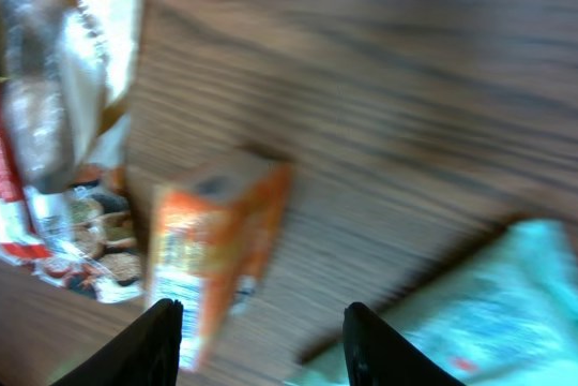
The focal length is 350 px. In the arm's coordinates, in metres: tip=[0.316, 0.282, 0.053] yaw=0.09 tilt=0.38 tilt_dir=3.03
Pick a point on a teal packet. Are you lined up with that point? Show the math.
Teal packet: pixel (504, 322)
Where the gripper would land: (317, 228)
Gap right in the image ~ 0.066 m
Gap up in the image ~ -0.008 m
Image right, in the arm's axes = (cos(yaw), sin(yaw)) = (cos(0.09), sin(0.09)) = (0.996, 0.090)
Image up, in the arm's axes = (-sin(yaw), cos(yaw)) = (-0.090, 0.996)
Move = gap right * image right + gap up * image up = 0.066 * (0.996, 0.090) + (-0.008) * (-0.090, 0.996) = (0.066, -0.002) m
Target = tip + move = (0.316, 0.282) + (0.066, -0.002) = (0.382, 0.280) m
Distance to move = sqrt(0.066**2 + (-0.002)**2) = 0.066 m
Lined up (within 0.02 m)? 0.066 >= 0.02, so no
